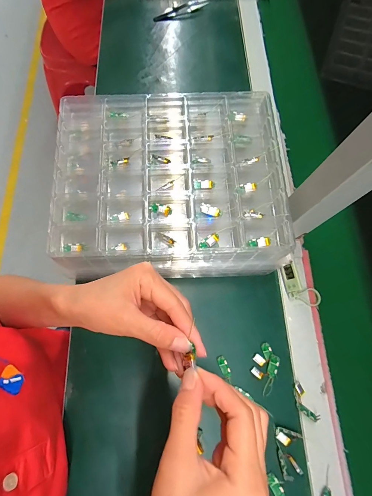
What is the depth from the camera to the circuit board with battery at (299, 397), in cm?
34.2
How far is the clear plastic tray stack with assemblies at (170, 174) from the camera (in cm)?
36.2
